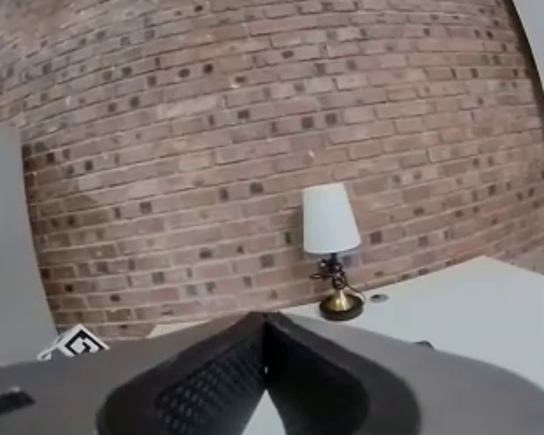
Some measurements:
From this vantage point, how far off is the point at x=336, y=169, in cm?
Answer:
81.6 cm
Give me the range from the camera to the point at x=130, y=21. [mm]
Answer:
712 mm
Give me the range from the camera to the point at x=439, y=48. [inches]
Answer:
30.5 in
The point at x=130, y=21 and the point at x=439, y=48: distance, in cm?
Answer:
115.0 cm
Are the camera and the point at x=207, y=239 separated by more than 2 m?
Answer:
nope
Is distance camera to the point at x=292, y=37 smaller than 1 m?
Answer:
yep
